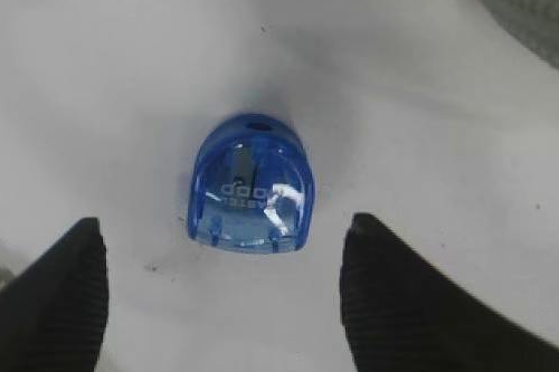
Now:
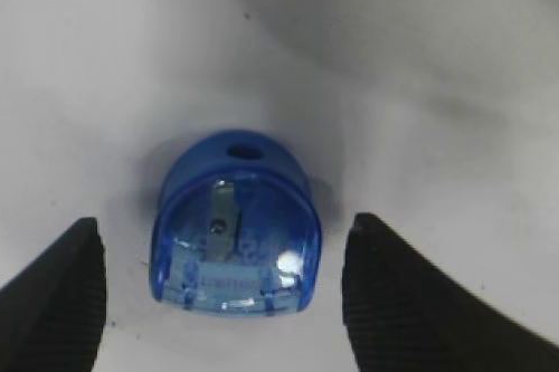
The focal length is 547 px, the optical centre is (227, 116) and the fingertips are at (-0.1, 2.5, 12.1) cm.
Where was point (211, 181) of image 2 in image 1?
[233, 144]
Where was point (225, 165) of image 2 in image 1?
[244, 133]
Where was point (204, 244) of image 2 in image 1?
[228, 191]
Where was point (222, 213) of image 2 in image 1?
[242, 170]
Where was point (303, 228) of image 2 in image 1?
[302, 184]
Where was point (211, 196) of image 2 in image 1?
[233, 156]
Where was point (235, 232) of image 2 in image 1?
[251, 183]
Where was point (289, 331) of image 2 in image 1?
[290, 266]
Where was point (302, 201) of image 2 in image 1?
[301, 163]
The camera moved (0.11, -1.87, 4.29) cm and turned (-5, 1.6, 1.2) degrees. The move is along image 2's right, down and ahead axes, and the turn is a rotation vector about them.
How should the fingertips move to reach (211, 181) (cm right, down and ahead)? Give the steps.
Same point in image 1: (233, 144)
Lens distortion: small
Without the rotation = (233, 144) rotated by (5, -1.6, -1.2) degrees = (218, 96)
Parallax in y = 96 - 181 = -85 px
Pixels from centre = 96 - 116 = -20 px
Depth = (focal length * move down - pixels from centre * move ahead) / parallax = (547 * (-1.87) - (-20) * 4.29) / (-85) = (-1022.89 - (-85.8)) / (-85) = -937.09 / (-85) = 11.0 cm
Right of the camera = (x - centre x) * depth / focal length = (211 - 227) * 11.0 / 547 = -0.3 cm
Down from the camera = (y - centre y) * depth / focal length = (181 - 116) * 11.0 / 547 = 1.3 cm
Offset = (right, down, depth) - fingertips = (-0.3, 1.3, 11.0) - (-0.1, 2.5, 12.1) = (-0.2, -1.2, -1.1) cm
If I closed now, would that point be between the fingertips? maybe
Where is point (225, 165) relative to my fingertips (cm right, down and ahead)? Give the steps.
Same point in image 1: (244, 133)
Lens distortion: small
Without the rotation = (244, 133) rotated by (5, -1.6, -1.2) degrees = (229, 85)
Parallax in y = 85 - 165 = -80 px
Pixels from centre = 85 - 116 = -31 px
Depth = (focal length * move down - pixels from centre * move ahead) / parallax = (547 * (-1.87) - (-31) * 4.29) / (-80) = (-1022.89 - (-132.99)) / (-80) = -889.9 / (-80) = 11.1 cm
Right of the camera = (x - centre x) * depth / focal length = (225 - 227) * 11.1 / 547 = 0.0 cm
Down from the camera = (y - centre y) * depth / focal length = (165 - 116) * 11.1 / 547 = 1.0 cm
Offset = (right, down, depth) - fingertips = (0.0, 1.0, 11.1) - (-0.1, 2.5, 12.1) = (0.1, -1.5, -1.0) cm
If I closed now, would that point be between the fingertips? no
